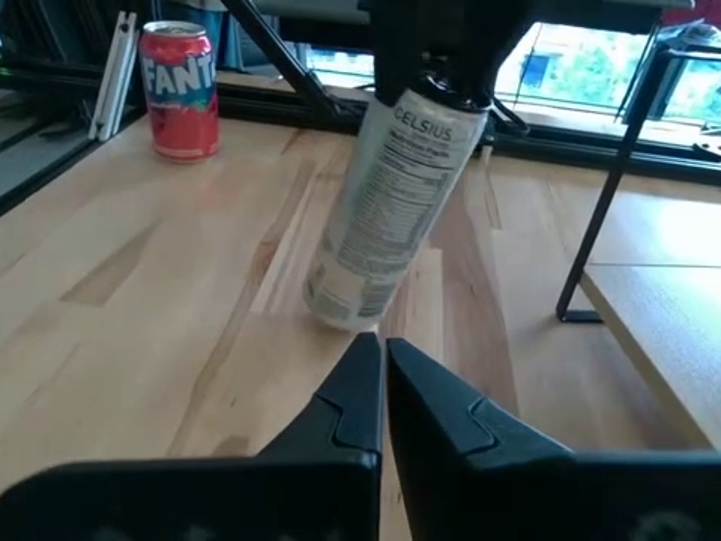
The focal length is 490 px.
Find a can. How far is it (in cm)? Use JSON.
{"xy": [176, 45], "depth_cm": 42.6}
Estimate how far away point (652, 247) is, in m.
0.445
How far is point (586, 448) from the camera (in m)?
0.267
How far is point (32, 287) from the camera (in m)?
0.330
